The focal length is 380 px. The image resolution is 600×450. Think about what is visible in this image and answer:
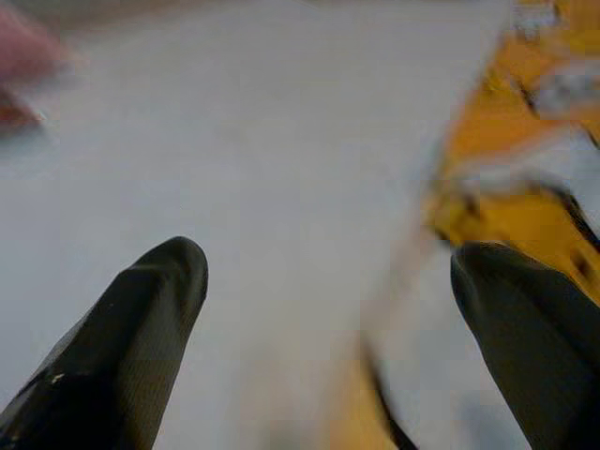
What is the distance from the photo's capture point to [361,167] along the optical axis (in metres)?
0.284

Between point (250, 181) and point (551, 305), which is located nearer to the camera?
point (551, 305)

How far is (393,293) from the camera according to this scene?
188 mm

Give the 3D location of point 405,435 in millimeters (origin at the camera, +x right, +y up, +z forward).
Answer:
(37, -74, 133)

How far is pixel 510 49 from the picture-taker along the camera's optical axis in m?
0.430

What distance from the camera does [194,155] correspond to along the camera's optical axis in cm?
32.5

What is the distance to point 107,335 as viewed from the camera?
61mm

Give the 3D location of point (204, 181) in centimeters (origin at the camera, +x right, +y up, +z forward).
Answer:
(-7.2, 3.2, 29.2)

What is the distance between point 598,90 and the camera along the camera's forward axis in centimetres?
30.6

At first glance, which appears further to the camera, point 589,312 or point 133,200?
point 133,200

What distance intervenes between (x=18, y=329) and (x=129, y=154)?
0.572 ft

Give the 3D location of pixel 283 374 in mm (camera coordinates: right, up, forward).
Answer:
(-7, -66, 166)

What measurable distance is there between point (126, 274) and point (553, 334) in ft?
0.263

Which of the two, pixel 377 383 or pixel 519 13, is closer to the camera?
pixel 377 383

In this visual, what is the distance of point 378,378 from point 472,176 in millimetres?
159

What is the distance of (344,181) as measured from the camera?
27.3 cm

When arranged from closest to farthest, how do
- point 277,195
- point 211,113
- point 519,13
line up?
point 277,195
point 211,113
point 519,13

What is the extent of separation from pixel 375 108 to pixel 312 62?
16.4 centimetres

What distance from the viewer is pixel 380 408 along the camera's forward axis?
14.4cm

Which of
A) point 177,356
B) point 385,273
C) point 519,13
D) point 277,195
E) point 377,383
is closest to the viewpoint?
point 177,356

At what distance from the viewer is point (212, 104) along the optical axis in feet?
1.330

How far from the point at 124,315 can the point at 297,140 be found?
27.8 cm

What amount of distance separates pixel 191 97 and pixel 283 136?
0.153 m
